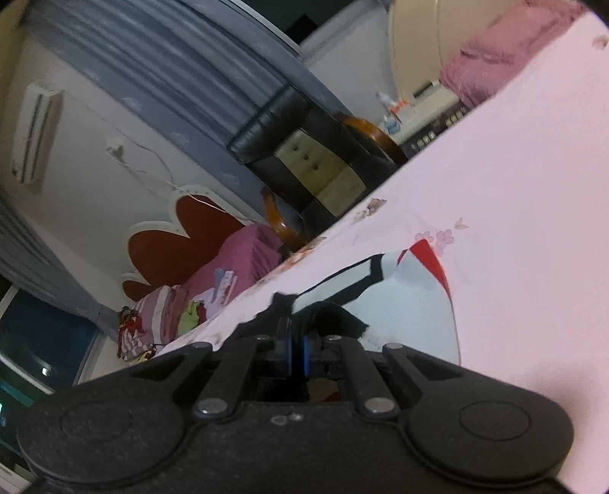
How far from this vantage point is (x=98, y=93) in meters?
1.151

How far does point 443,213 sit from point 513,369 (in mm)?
157

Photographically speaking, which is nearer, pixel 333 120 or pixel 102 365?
pixel 333 120

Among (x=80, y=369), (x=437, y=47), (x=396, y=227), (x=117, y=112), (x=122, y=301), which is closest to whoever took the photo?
(x=396, y=227)

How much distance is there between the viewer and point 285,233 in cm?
104.8

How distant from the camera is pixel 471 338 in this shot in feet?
0.515

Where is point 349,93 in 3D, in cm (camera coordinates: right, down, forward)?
(26.3, -88.8, 130.3)

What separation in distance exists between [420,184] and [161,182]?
1710 mm

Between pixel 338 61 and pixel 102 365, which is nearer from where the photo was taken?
pixel 338 61

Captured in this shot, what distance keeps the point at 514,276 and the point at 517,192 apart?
79 millimetres

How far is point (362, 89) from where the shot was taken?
4.229ft

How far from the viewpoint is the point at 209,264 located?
1846mm

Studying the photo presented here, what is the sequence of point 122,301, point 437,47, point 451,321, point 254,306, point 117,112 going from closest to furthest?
1. point 451,321
2. point 254,306
3. point 437,47
4. point 117,112
5. point 122,301

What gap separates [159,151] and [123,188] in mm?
402

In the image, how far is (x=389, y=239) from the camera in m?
0.277

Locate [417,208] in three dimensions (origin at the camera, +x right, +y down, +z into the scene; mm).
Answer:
(121, -53, 269)

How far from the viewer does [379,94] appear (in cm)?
128.8

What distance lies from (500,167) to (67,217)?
2.552m

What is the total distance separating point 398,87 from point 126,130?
158.3 cm

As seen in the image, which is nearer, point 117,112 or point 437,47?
point 437,47

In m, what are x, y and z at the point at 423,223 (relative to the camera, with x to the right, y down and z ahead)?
(0.118, -0.035, 0.251)

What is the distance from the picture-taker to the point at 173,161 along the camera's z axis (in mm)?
1521

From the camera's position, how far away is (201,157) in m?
1.402
